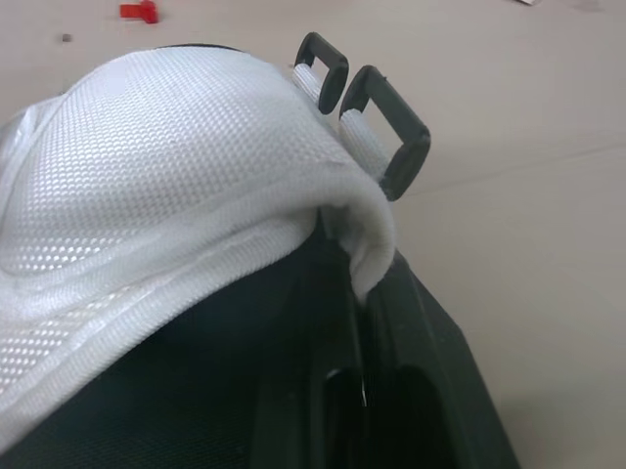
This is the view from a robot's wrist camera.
The spot at pixel 71,325 appears at a camera distance of 0.068m.
Between the spot at pixel 303,231 and the spot at pixel 156,18, the one more in the foreground is the spot at pixel 303,231.
The image puts the spot at pixel 138,305 at a depth of 0.064m.
